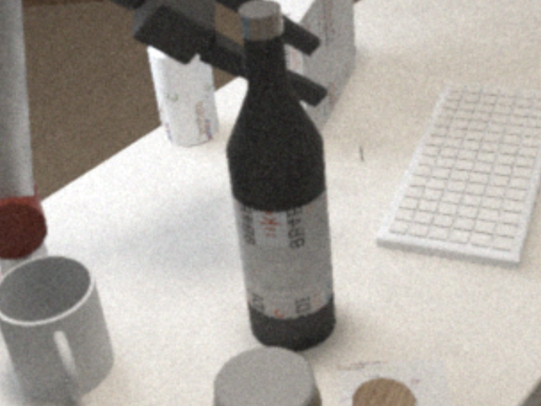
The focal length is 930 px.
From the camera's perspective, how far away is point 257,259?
0.745 metres

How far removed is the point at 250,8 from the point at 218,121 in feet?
1.427

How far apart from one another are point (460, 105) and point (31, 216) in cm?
51.8

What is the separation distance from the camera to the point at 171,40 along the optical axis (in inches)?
28.90

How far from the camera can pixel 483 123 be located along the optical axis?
3.360ft

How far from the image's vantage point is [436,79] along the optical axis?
114.3 centimetres

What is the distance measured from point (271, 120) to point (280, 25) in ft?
0.229

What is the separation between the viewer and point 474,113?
1.048 m

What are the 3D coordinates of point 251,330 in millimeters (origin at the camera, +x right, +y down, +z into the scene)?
(-17, 111, 818)

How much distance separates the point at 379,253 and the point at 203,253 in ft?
0.559

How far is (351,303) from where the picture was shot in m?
0.840

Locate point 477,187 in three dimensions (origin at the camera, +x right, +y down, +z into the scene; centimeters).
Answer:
(20.3, -1.5, 93.3)

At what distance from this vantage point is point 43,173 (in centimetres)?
271.7

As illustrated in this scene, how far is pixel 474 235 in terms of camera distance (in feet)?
2.869

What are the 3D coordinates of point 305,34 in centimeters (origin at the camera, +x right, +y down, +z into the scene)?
(3.2, -15.3, 84.9)

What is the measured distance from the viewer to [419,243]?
878 mm
